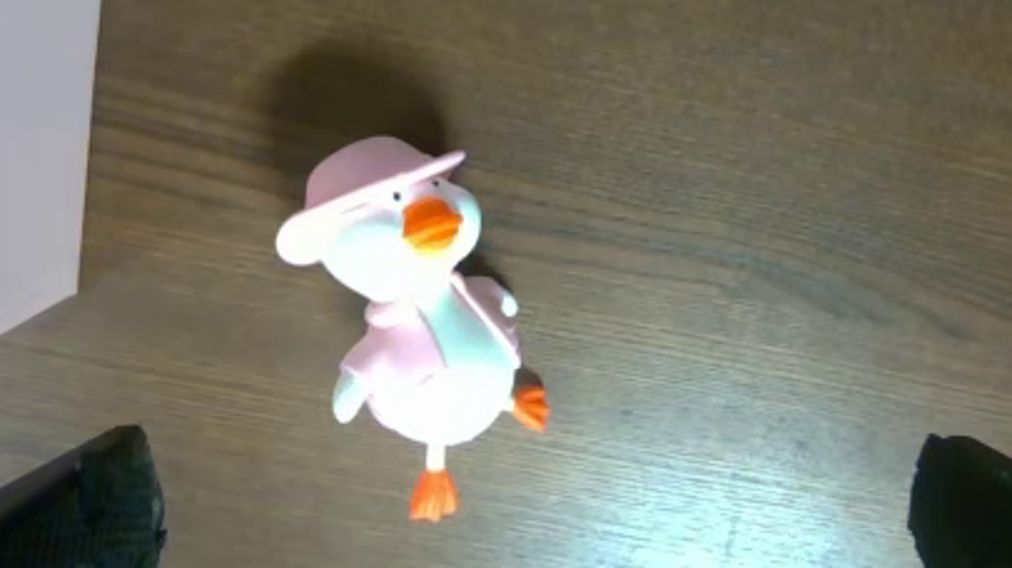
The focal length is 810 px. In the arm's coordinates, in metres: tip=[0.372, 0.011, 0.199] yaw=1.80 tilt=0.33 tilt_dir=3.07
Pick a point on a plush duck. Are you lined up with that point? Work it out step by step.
Plush duck: pixel (385, 225)
Spot straight below the gripper: (493, 209)
Offset right in the picture ≈ -0.034 m
Offset up in the picture ≈ 0.004 m
Picture right, in the arm's axes = (cos(yaw), sin(yaw)) = (cos(1.80), sin(1.80)) = (-0.227, 0.974)
Picture up, in the arm's axes = (-sin(yaw), cos(yaw)) = (-0.974, -0.227)
Move = offset right × picture right + offset up × picture up = -0.034 × (-0.227, 0.974) + 0.004 × (-0.974, -0.227) = (0.004, -0.034) m
New position = tip + move = (0.372, 0.011) + (0.004, -0.034) = (0.376, -0.023) m
Length of the move = √(0.004² + (-0.034)²) = 0.034 m
Lined up (within 0.02 m)? 0.034 ≥ 0.02, so no
